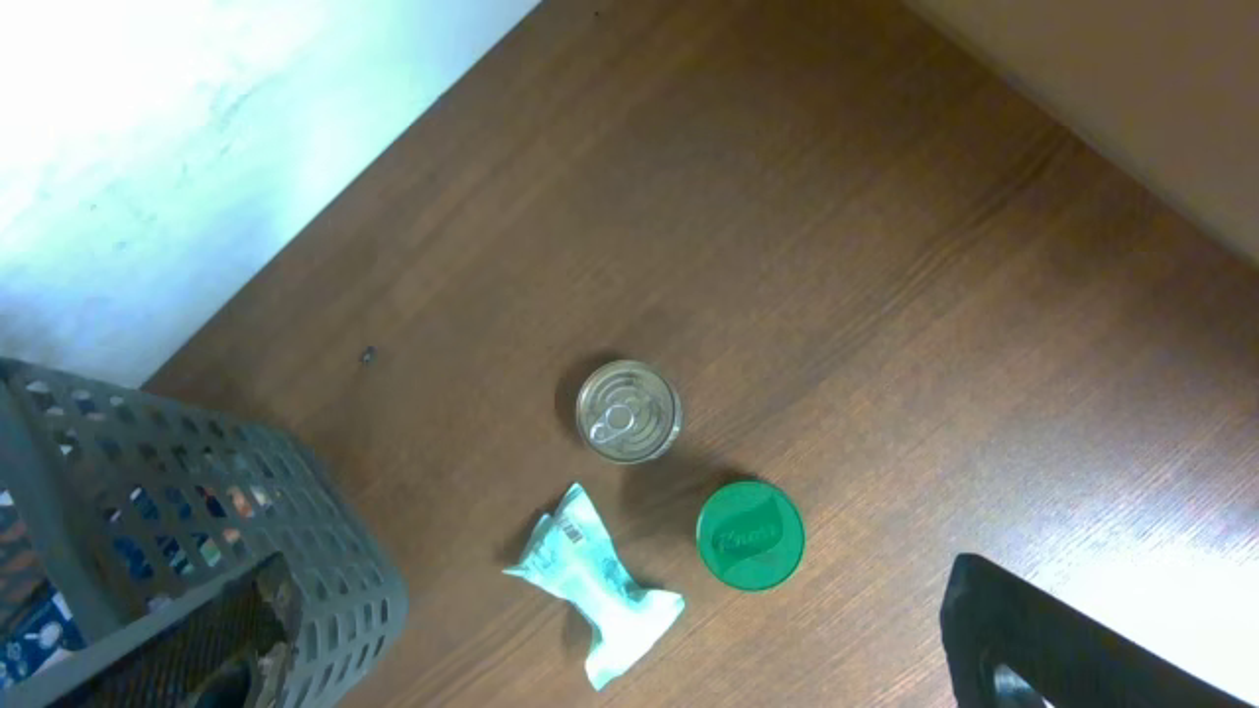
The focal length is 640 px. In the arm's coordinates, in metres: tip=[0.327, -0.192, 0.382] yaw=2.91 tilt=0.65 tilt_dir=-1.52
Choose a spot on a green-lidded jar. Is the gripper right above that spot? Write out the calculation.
Green-lidded jar: at (750, 530)
Going straight down, the gripper lands at: (731, 503)
Gap right in the image ≈ 0.012 m
Gap up in the image ≈ -0.016 m
Image right, in the arm's axes = (cos(yaw), sin(yaw)) = (cos(2.91), sin(2.91)) = (-0.973, 0.230)
Image up, in the arm's axes = (-sin(yaw), cos(yaw)) = (-0.230, -0.973)
Move = gap right × image right + gap up × image up = 0.012 × (-0.973, 0.230) + (-0.016) × (-0.230, -0.973) = (-0.008, 0.018) m
Target = tip + move = (0.327, -0.192) + (-0.008, 0.018) = (0.319, -0.174) m
Distance to move = √((-0.008)² + 0.018²) = 0.01970 m
Lined up (within 0.02 m)? 0.01970 < 0.02, so yes
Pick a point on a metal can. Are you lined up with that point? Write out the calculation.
Metal can: at (626, 400)
Going straight down, the gripper lands at: (731, 503)
Gap right in the image ≈ -0.077 m
Gap up in the image ≈ 0.072 m
Image right, in the arm's axes = (cos(yaw), sin(yaw)) = (cos(2.91), sin(2.91)) = (-0.973, 0.230)
Image up, in the arm's axes = (-sin(yaw), cos(yaw)) = (-0.230, -0.973)
Move = gap right × image right + gap up × image up = -0.077 × (-0.973, 0.230) + 0.072 × (-0.230, -0.973) = (0.058, -0.088) m
Target = tip + move = (0.327, -0.192) + (0.058, -0.088) = (0.385, -0.280) m
Distance to move = √(0.058² + (-0.088)²) = 0.105 m
Lined up (within 0.02 m)? 0.105 ≥ 0.02, so no
